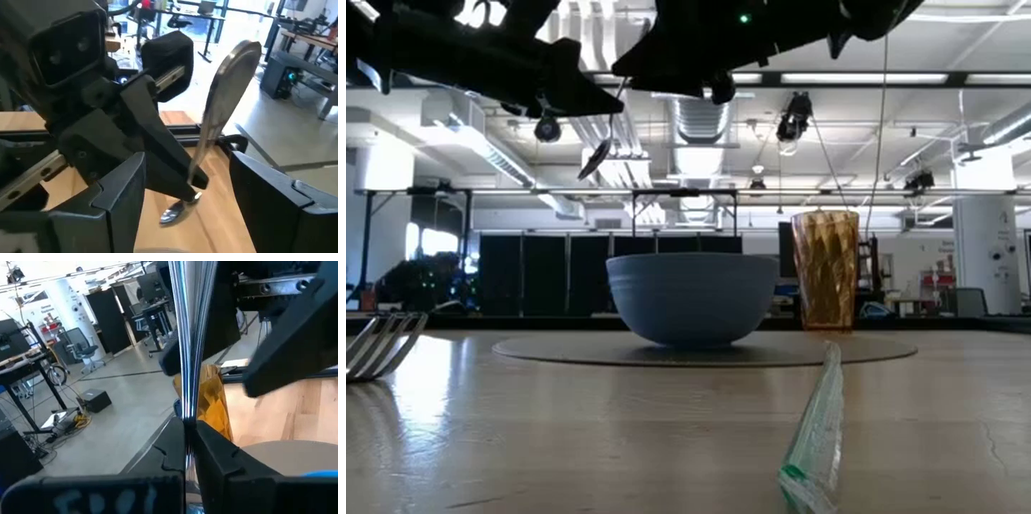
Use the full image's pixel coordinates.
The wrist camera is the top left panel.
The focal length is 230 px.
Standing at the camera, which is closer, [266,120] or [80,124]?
[80,124]

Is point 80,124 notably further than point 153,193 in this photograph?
No

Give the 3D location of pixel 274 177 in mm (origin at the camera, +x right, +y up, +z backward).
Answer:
(36, -17, -77)

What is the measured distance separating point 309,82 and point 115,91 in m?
3.686

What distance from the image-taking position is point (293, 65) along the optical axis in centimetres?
301.7

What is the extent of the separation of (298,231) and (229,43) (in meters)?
5.152

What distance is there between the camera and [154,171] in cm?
12.7

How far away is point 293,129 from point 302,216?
9.270ft

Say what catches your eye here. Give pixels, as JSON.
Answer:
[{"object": "spoon", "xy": [218, 116]}]

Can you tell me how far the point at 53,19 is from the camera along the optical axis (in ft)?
0.375

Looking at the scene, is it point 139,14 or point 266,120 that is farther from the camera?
point 139,14

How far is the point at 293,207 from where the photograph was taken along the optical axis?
6.2 cm

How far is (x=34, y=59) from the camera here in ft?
0.395

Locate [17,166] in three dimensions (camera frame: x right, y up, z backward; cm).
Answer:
(-8.7, -2.3, -13.3)

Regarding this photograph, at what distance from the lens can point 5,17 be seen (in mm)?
116

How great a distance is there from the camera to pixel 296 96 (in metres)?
3.277

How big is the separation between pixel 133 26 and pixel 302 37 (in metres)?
2.613

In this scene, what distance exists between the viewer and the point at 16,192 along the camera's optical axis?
133 mm
